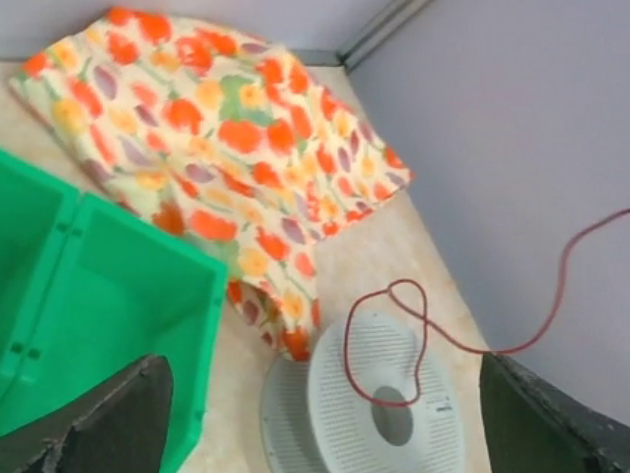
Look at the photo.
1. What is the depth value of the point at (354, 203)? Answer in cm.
77.9 centimetres
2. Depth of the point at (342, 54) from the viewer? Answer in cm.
95.5 centimetres
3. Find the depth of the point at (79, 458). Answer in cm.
9.1 centimetres
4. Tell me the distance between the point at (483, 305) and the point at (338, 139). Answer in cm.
33.1 centimetres
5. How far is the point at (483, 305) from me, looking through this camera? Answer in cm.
91.6 centimetres
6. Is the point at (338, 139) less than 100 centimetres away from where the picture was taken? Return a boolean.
true
